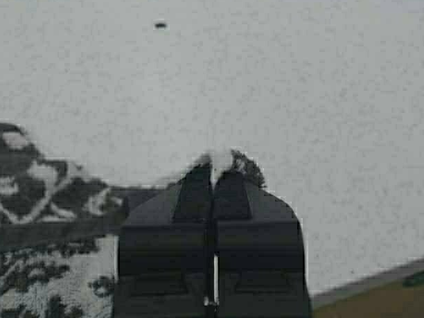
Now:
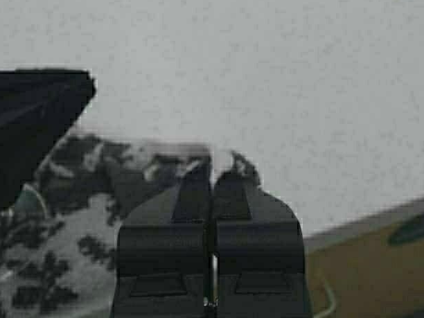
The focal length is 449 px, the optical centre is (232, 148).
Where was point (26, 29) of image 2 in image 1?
[43, 67]
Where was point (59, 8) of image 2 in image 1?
[75, 46]
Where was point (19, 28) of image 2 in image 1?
[35, 65]
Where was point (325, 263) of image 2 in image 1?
[339, 305]
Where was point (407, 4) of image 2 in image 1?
out of view
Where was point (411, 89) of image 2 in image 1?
out of view
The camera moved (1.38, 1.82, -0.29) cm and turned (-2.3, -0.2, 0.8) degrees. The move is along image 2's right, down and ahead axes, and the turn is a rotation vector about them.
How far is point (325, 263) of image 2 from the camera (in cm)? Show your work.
In image 1: (339, 305)
Lens distortion: small
Corrected for the turn = (339, 305) rotated by (2.3, 0.2, -0.8) degrees = (341, 284)
Parallax in y = 284 - 263 = 21 px
Pixels from centre = 284 - 148 = 136 px
Depth = (focal length * move down - pixels from centre * move ahead) / parallax = (449 * 1.82 - 136 * (-0.29)) / 21 = (817.18 - (-39.44)) / 21 = 856.62 / 21 = 40.8 cm
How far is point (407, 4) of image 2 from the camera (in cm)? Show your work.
In image 1: out of view, so can't triangulate
Depth: about 36.2 cm
